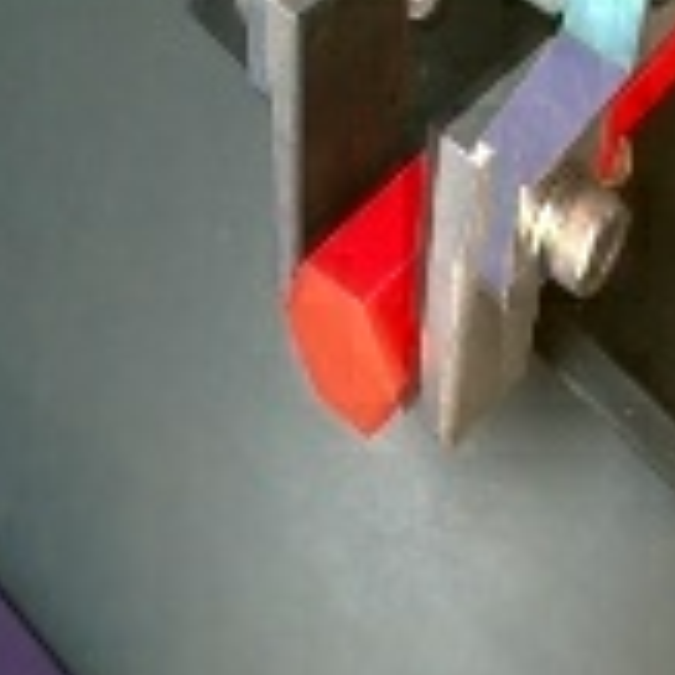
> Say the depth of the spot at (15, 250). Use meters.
0.259 m.
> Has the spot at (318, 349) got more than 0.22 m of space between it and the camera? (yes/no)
No.
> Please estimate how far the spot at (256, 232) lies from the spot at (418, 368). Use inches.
3.8 in.
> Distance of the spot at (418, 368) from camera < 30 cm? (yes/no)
Yes.
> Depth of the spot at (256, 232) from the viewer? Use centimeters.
23.9 cm.
